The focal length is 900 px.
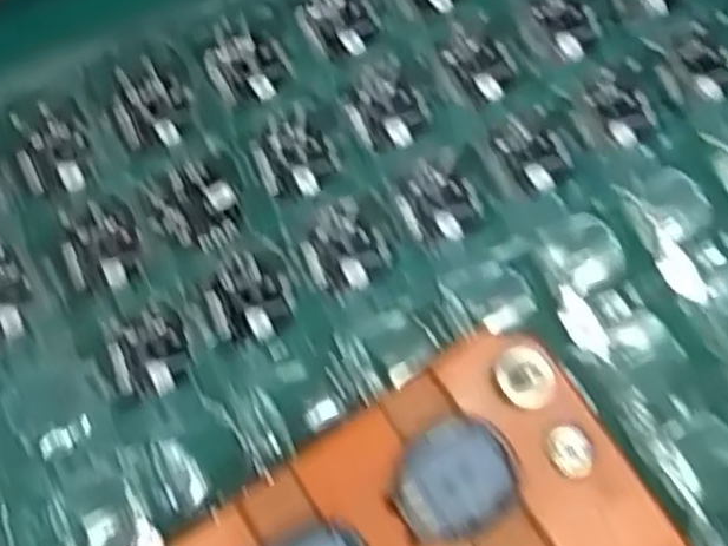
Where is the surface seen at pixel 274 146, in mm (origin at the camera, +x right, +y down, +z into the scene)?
(-27, -39, 270)

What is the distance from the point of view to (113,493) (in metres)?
0.256

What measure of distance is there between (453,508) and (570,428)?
3.4cm

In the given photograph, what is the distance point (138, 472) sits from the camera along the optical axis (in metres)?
0.257

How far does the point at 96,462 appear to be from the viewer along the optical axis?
257mm

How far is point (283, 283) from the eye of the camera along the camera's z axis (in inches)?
10.42

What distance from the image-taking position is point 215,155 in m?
0.268

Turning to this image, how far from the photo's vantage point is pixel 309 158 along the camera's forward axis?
27.1 centimetres

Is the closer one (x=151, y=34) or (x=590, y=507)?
(x=590, y=507)

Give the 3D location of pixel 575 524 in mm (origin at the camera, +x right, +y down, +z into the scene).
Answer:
(50, 59, 219)

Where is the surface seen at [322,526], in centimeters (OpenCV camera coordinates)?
(-1.0, 5.9, 21.8)

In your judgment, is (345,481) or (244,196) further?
(244,196)

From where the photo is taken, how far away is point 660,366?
0.275 metres

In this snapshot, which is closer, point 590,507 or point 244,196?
point 590,507

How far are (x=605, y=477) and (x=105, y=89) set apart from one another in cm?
18.1

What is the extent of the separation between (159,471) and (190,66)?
0.392ft

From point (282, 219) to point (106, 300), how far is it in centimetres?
5.6

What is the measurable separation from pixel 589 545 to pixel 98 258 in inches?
6.11

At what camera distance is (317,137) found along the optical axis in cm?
27.1

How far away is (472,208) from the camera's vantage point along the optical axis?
26.9cm

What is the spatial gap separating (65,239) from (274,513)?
104 mm
